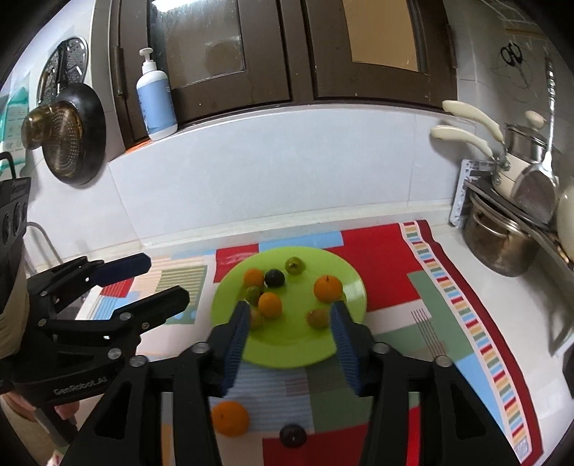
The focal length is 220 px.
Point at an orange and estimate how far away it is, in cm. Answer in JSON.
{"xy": [327, 288], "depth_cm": 29.1}
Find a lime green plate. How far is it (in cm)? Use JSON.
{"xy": [286, 342], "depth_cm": 26.2}
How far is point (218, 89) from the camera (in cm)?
31.7
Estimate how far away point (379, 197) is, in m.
0.406
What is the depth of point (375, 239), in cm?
39.9
